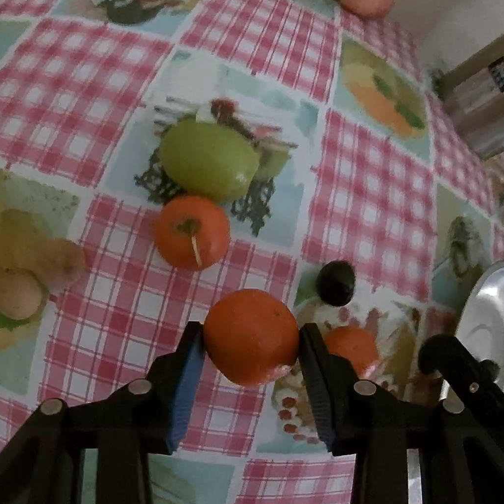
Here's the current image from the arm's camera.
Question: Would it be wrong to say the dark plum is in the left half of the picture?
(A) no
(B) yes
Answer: (B) yes

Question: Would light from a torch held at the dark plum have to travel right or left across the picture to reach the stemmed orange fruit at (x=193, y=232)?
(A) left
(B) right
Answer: (A) left

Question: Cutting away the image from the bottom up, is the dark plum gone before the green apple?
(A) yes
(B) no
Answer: (A) yes

